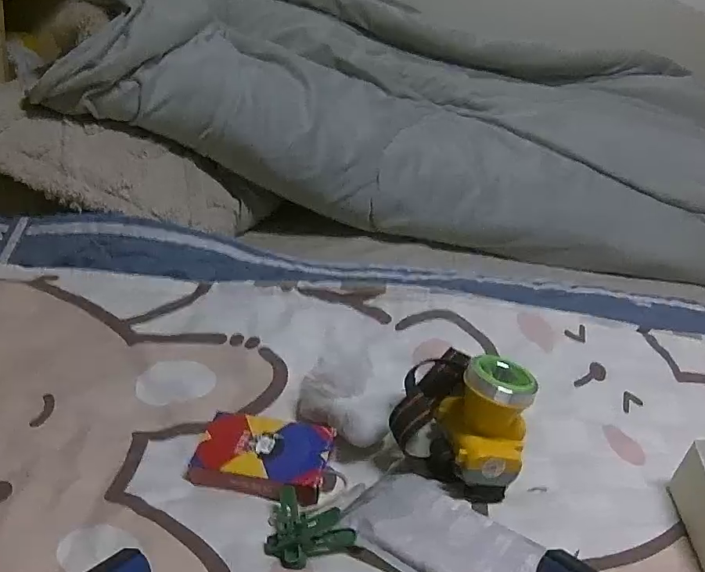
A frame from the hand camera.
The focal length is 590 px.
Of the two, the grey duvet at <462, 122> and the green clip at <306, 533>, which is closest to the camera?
The green clip
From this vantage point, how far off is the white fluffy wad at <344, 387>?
42.1 centimeters
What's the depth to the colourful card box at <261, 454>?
37.7 centimeters
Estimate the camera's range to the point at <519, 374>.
38.7 centimeters
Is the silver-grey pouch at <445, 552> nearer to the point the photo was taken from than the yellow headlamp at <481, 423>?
Yes
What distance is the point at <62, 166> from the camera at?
55.1 centimeters
